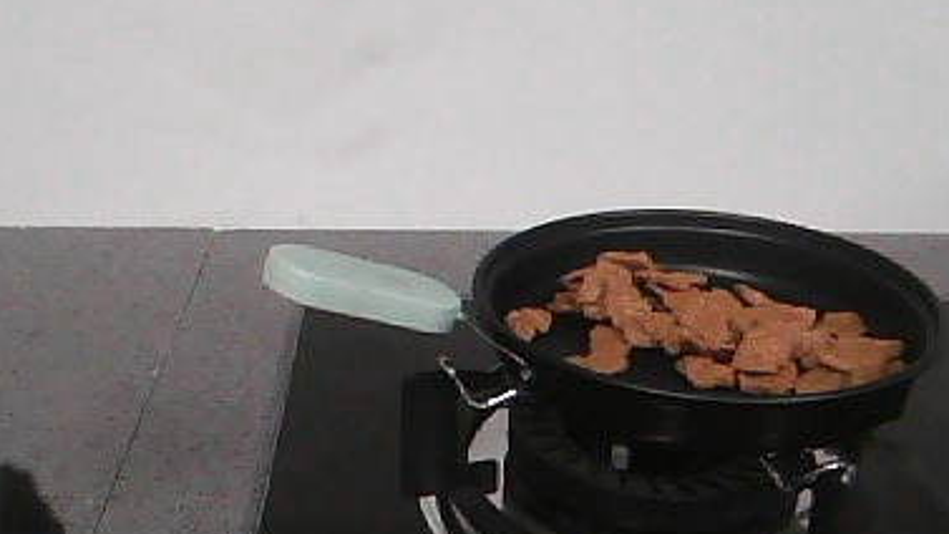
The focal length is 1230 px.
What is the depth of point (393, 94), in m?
0.684
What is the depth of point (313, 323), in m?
0.605
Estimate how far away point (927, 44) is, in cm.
68.1
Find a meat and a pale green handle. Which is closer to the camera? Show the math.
Meat: at (741, 338), depth: about 43.4 cm
Pale green handle: at (328, 280), depth: about 37.3 cm
Comparison: 37.3 < 43.4
Closer: pale green handle
